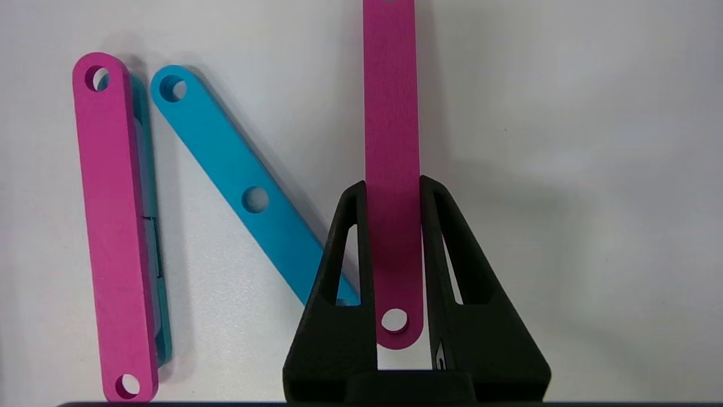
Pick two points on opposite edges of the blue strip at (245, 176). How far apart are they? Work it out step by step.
True span ≈ 1.9 cm
Edges: (222, 194), (263, 163)
Span in the image = sqrt((263 - 222)^2 + (194 - 163)^2) = 51 px
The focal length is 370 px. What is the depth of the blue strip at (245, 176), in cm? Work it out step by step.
Distance from the camera = focal length * true span / span in the image = 370 * 1.9 / 51 = 13.8 cm
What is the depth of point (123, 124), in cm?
13.1
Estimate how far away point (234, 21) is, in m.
0.138
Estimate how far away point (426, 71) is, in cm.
13.3
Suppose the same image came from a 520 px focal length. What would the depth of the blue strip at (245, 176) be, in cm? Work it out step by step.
Distance from the camera = focal length * true span / span in the image = 520 * 1.9 / 51 = 19.4 cm
